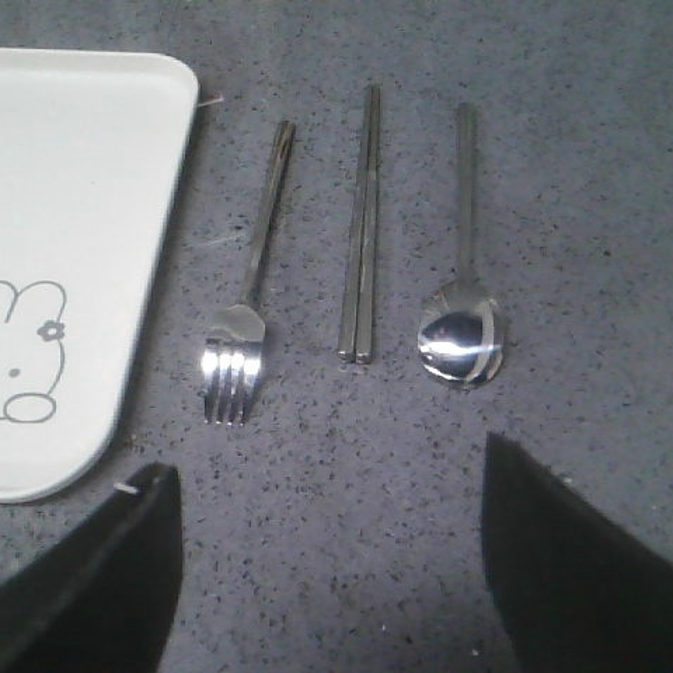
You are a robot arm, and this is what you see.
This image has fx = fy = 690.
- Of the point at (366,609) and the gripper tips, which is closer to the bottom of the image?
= the point at (366,609)
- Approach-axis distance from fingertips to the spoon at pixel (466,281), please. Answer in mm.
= 201
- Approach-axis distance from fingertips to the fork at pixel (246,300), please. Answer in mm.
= 193
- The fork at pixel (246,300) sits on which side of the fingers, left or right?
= left
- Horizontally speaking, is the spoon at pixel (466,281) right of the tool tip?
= yes
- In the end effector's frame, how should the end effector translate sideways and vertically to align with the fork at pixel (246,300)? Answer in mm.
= left by 39; down by 29
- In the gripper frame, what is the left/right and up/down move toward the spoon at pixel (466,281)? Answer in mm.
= right by 61; down by 22
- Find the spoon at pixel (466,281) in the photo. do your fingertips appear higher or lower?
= lower
